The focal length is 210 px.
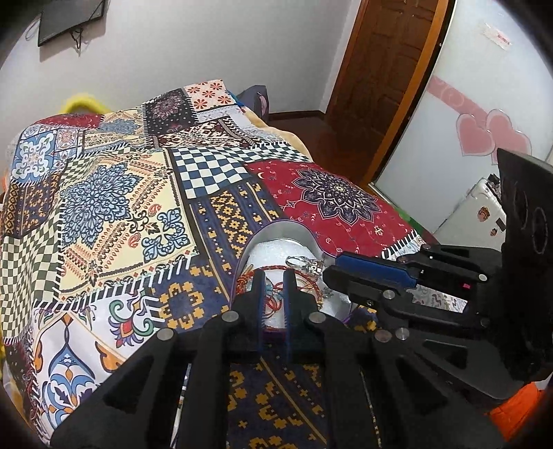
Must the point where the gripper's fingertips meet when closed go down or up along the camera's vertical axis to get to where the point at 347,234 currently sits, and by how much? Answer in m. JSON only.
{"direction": "up", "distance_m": 0.023}

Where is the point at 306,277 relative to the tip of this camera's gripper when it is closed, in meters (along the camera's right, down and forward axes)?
(0.023, 0.008, 0.032)

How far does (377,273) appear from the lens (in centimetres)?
12.5

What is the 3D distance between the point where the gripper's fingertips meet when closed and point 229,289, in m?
0.060

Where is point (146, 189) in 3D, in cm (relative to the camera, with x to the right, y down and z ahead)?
(-15.2, -3.9, 21.1)

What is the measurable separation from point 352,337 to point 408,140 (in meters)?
1.152

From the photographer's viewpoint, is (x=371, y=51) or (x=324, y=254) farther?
(x=371, y=51)

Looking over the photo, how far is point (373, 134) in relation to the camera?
1564mm

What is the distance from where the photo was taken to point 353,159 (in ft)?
5.403

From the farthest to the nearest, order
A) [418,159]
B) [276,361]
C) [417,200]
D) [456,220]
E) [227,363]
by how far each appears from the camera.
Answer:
[417,200] > [418,159] > [456,220] > [276,361] > [227,363]

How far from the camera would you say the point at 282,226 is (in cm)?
18.2

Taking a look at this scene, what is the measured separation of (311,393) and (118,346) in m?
0.157

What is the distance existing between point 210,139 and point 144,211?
0.312m

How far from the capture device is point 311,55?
4.439ft

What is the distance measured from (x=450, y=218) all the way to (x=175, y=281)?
3.577ft

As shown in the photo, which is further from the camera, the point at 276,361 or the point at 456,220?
the point at 456,220

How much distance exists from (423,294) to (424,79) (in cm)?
104.2

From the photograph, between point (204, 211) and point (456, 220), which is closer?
point (204, 211)

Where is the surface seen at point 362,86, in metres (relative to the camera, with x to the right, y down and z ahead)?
(0.731, -1.178, 1.458)

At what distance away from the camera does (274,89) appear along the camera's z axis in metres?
1.461

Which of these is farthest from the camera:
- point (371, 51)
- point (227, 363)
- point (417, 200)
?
point (371, 51)

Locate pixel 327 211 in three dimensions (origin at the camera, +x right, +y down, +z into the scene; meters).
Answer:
(0.056, -0.013, 0.234)

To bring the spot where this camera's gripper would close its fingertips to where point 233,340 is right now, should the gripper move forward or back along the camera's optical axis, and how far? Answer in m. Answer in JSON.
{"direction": "back", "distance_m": 0.061}

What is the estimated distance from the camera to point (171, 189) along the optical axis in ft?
0.724

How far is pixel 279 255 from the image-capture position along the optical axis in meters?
0.173

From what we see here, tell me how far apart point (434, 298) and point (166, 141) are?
1.850ft

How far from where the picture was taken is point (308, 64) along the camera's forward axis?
1429 mm
